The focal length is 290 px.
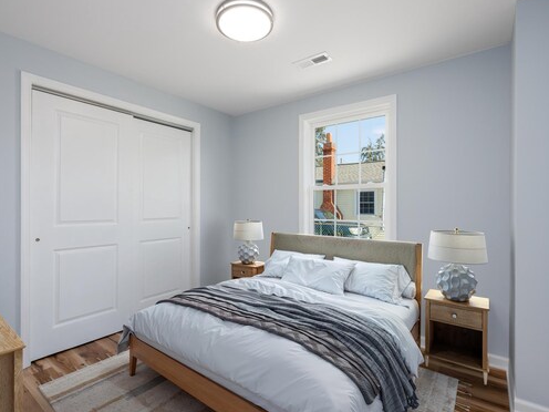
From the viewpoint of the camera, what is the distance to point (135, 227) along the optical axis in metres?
3.19

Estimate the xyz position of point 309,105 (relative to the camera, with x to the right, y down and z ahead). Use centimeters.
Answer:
(42, -123, 364)

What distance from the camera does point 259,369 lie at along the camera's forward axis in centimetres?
148

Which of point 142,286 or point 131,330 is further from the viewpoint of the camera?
point 142,286

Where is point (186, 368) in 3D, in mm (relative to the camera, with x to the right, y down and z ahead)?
(-561, 1028, 1831)

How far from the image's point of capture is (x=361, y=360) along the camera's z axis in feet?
4.91

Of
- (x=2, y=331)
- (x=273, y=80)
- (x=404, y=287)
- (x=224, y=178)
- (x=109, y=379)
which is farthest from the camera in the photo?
(x=224, y=178)

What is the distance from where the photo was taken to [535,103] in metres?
1.95

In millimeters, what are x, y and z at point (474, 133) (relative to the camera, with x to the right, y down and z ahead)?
(1743, -634, 2663)

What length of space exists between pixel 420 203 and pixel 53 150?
3443 mm

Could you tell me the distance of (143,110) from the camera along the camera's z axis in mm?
3202

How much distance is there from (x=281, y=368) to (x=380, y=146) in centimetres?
257

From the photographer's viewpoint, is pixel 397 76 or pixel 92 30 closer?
pixel 92 30

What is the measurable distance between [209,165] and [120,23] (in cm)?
207

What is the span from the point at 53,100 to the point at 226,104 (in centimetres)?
194

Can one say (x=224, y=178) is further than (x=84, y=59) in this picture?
Yes

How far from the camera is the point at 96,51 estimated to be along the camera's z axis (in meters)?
2.52

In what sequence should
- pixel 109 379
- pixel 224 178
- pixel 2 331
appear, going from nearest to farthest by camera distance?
pixel 2 331 < pixel 109 379 < pixel 224 178

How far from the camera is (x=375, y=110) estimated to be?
3.22m

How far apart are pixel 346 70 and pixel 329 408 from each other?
2.84 meters

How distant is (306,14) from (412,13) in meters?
0.75

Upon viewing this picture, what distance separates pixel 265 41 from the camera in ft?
7.91

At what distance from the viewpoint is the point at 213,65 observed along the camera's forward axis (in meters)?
2.81
